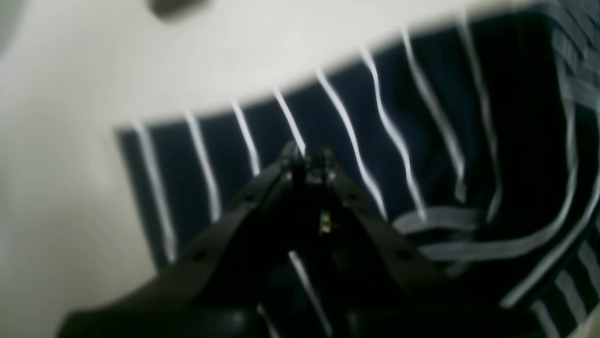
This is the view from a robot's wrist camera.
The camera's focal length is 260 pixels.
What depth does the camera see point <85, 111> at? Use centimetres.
About 15.7 cm.
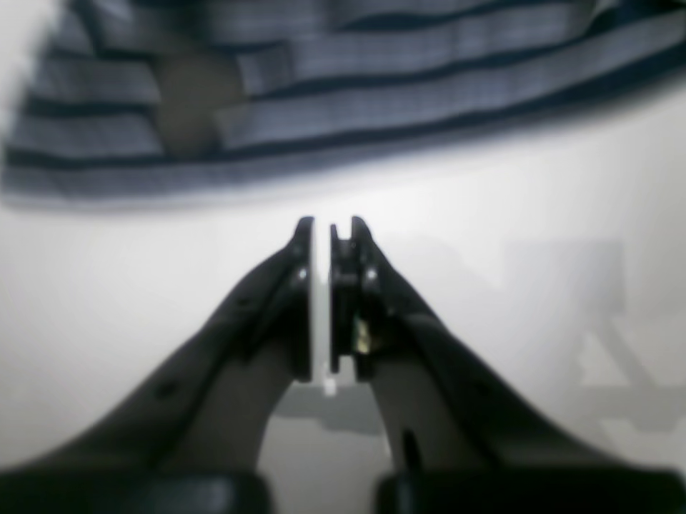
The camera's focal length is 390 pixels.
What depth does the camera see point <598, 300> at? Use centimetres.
About 14.5 cm.
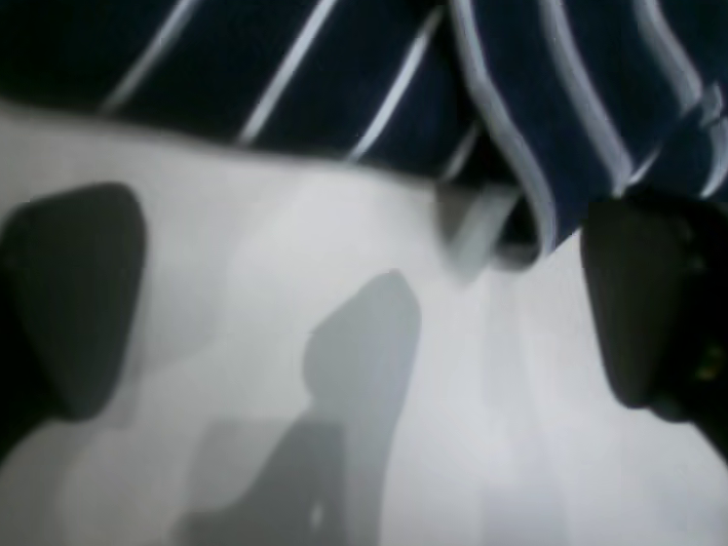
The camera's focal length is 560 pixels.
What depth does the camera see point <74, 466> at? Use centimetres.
About 12.2 cm.
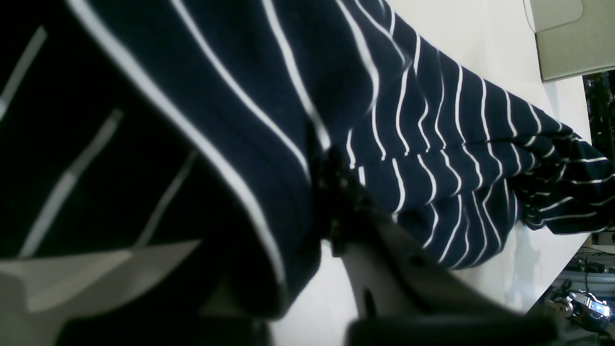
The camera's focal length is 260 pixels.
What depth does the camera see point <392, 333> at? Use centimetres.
About 3.7 cm.
